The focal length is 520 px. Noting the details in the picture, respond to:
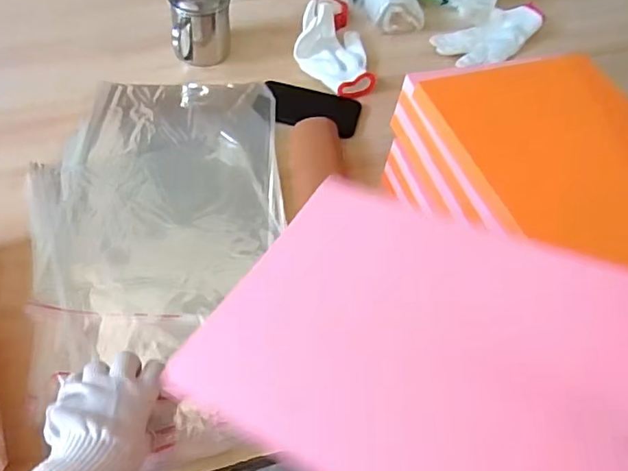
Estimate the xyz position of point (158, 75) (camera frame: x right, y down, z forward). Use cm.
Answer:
(-24.4, -24.6, 81.1)

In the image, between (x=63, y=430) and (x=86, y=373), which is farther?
(x=86, y=373)

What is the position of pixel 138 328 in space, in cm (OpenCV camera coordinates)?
(-18.7, 10.0, 53.7)

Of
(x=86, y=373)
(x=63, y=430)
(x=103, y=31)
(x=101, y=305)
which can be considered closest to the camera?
(x=63, y=430)

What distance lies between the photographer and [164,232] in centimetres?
61.4

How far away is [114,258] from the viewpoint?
582 millimetres

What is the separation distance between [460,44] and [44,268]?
701 millimetres

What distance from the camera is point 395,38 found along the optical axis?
885 mm

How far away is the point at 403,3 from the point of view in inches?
33.91

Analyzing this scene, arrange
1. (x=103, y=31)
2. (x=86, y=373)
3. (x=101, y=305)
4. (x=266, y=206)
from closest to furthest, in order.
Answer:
(x=86, y=373) → (x=101, y=305) → (x=266, y=206) → (x=103, y=31)

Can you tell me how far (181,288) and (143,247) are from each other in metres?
0.071

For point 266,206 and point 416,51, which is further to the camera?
point 416,51

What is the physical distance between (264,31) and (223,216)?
34.8cm

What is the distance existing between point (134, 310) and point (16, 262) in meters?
0.157

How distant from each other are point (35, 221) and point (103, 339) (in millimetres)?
177

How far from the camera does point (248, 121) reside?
2.359 feet

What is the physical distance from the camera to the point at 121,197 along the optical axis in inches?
24.61

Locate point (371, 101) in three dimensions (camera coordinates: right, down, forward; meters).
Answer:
(0.081, -0.193, 0.781)

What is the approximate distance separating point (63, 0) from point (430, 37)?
1.911 feet

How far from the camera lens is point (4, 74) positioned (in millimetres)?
727

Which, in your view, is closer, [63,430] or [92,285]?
[63,430]

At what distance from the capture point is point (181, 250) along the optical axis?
1.990 ft

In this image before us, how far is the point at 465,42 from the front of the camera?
2.867 ft
